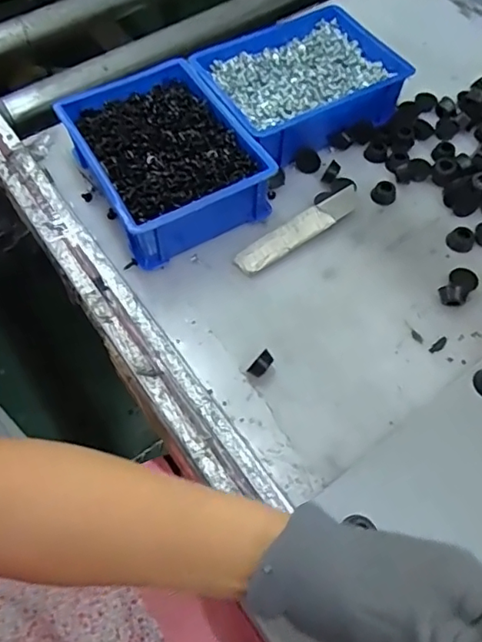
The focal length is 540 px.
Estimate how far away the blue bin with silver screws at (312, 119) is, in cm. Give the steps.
Endpoints: (188, 59), (414, 72)
Physical size ≈ 24.8 cm
Size in the image = √((414 - 188)² + (72 - 59)²) = 226 px
Depth = focal length · physical size / size in the image = 540 · 24.8 / 226 = 59.3 cm
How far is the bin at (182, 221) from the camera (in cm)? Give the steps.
Endpoints: (135, 74), (214, 237)
Physical size ≈ 18.0 cm
Size in the image = √((214 - 135)² + (237 - 74)²) = 181 px
Depth = focal length · physical size / size in the image = 540 · 18.0 / 181 = 53.7 cm
